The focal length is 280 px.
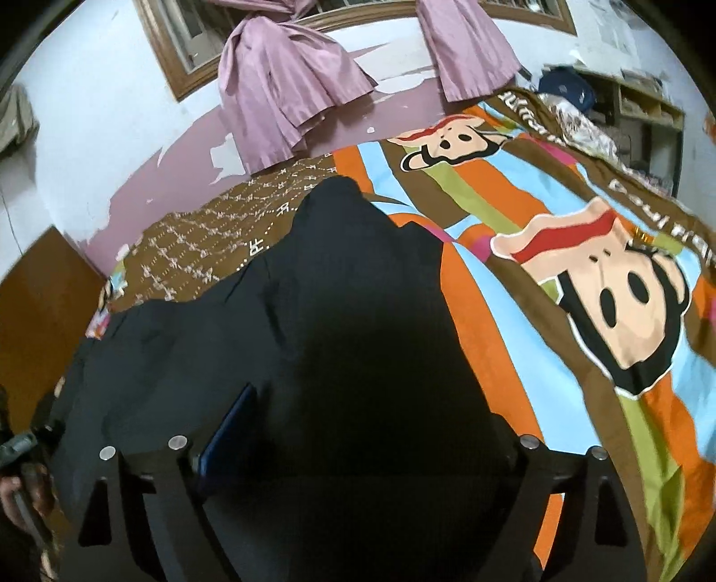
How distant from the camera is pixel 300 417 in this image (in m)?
0.115

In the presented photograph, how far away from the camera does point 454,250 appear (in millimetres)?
255

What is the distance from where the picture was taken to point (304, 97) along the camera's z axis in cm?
63.9

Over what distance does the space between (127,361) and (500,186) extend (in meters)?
0.623

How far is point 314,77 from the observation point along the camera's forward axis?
0.613m

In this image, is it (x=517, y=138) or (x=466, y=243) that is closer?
(x=466, y=243)

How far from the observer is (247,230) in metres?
0.467

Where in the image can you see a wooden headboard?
[40, 313]

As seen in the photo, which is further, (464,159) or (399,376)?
(464,159)

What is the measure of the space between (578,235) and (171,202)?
124.0 centimetres

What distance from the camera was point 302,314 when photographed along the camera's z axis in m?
0.152

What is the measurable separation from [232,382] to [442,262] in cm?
20.5

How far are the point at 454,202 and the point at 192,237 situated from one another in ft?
2.165

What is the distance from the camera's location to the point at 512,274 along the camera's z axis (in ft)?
0.829

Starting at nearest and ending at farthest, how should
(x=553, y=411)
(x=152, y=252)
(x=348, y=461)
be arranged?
(x=348, y=461), (x=553, y=411), (x=152, y=252)

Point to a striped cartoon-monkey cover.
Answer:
[604,291]

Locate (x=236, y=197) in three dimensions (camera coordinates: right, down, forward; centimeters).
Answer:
(-36.1, -35.4, 74.6)

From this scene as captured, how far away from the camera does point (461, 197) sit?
44.4 centimetres

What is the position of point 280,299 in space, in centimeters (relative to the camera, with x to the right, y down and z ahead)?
(-4.6, -0.7, 17.0)
